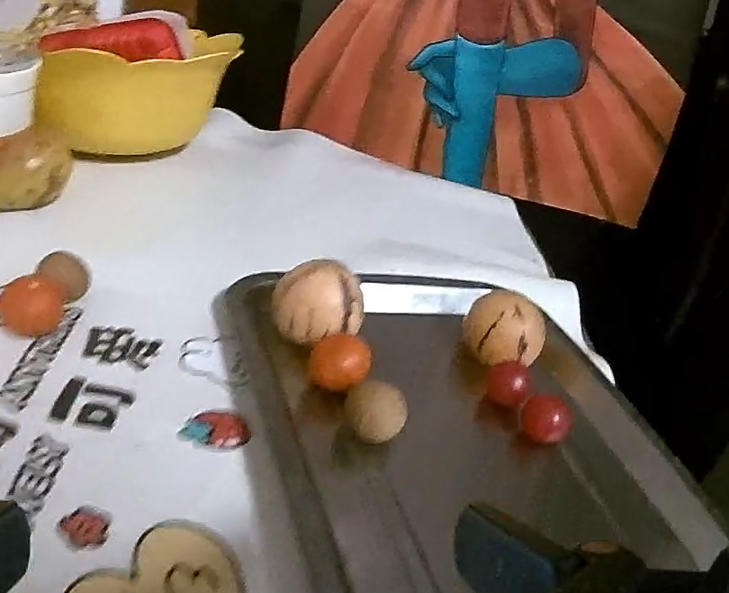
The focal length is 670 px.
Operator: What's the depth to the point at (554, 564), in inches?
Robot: 4.1
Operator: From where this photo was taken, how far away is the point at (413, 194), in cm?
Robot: 61.7
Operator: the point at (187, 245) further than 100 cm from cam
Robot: no
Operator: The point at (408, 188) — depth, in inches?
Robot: 24.7
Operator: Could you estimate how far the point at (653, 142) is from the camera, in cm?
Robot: 97.2
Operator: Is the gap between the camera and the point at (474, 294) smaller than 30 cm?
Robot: no
